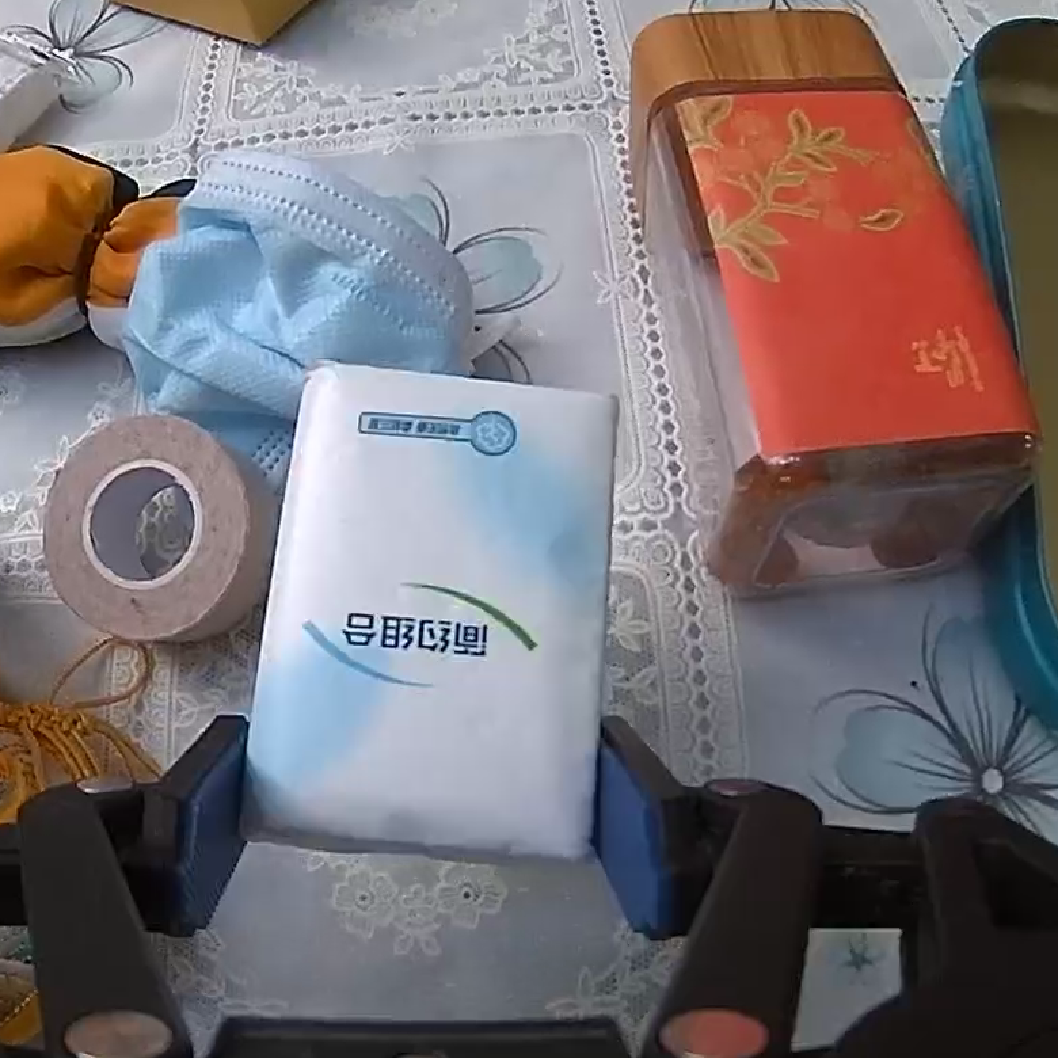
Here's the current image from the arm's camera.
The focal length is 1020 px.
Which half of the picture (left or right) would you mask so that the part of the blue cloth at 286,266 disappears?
Left.
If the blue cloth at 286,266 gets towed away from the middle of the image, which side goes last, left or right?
Right.
